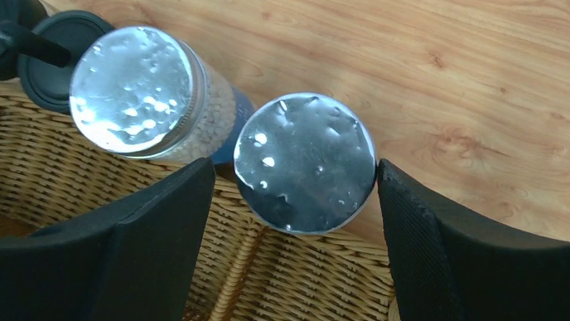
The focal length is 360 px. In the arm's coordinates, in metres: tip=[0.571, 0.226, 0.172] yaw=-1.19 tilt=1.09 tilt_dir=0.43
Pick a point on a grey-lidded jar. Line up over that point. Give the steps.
Grey-lidded jar: at (158, 109)
Spot straight below the gripper: (291, 166)
Error right in the picture ≈ -0.055 m
Error up in the picture ≈ 0.022 m
Picture right, in the arm's axes = (cos(yaw), sin(yaw)) = (cos(-1.19), sin(-1.19)) = (0.372, -0.928)
Picture up, in the arm's axes = (-sin(yaw), cos(yaw)) = (0.928, 0.372)
Move = error right * picture right + error up * picture up = -0.055 * (0.372, -0.928) + 0.022 * (0.928, 0.372) = (0.000, 0.059) m
Goal = tip + move = (0.571, 0.226) + (0.000, 0.059) = (0.571, 0.285) m
Length of the move = sqrt(0.000^2 + 0.059^2) = 0.059 m
Lined up to begin with (within 0.02 m)? 0.059 >= 0.02, so no
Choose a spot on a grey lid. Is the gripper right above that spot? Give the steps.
Grey lid: at (132, 86)
Spot straight below the gripper: (291, 166)
Error right in the picture ≈ -0.067 m
Error up in the picture ≈ 0.032 m
Picture right, in the arm's axes = (cos(yaw), sin(yaw)) = (cos(-1.19), sin(-1.19)) = (0.372, -0.928)
Picture up, in the arm's axes = (-sin(yaw), cos(yaw)) = (0.928, 0.372)
Move = error right * picture right + error up * picture up = -0.067 * (0.372, -0.928) + 0.032 * (0.928, 0.372) = (0.005, 0.074) m
Goal = tip + move = (0.571, 0.226) + (0.005, 0.074) = (0.576, 0.300) m
Length of the move = sqrt(0.005^2 + 0.074^2) = 0.074 m
Lined up (within 0.02 m)? 0.074 >= 0.02, so no
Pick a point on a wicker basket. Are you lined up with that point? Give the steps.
Wicker basket: at (36, 177)
Spot straight below the gripper: (291, 166)
Error right in the picture ≈ -0.235 m
Error up in the picture ≈ 0.002 m
Picture right, in the arm's axes = (cos(yaw), sin(yaw)) = (cos(-1.19), sin(-1.19)) = (0.372, -0.928)
Picture up, in the arm's axes = (-sin(yaw), cos(yaw)) = (0.928, 0.372)
Move = error right * picture right + error up * picture up = -0.235 * (0.372, -0.928) + 0.002 * (0.928, 0.372) = (-0.086, 0.219) m
Goal = tip + move = (0.571, 0.226) + (-0.086, 0.219) = (0.485, 0.445) m
Length of the move = sqrt((-0.086)^2 + 0.219^2) = 0.235 m
Lined up (within 0.02 m)? 0.235 >= 0.02, so no
